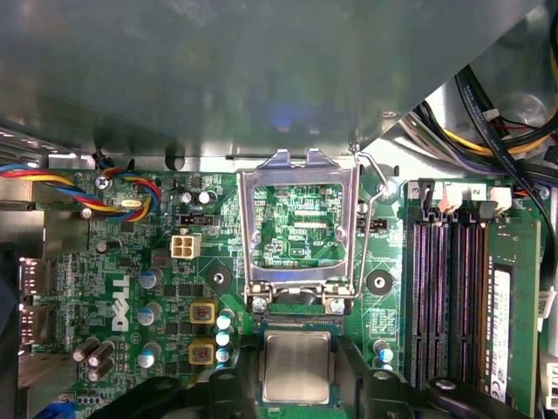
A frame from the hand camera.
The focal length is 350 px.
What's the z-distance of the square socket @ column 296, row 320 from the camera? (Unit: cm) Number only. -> 15.5
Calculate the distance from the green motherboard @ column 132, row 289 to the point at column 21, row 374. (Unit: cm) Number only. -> 5.0
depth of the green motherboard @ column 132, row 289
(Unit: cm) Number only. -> 16.0
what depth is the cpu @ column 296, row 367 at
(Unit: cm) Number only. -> 15.1
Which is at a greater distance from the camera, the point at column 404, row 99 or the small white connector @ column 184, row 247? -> small white connector @ column 184, row 247
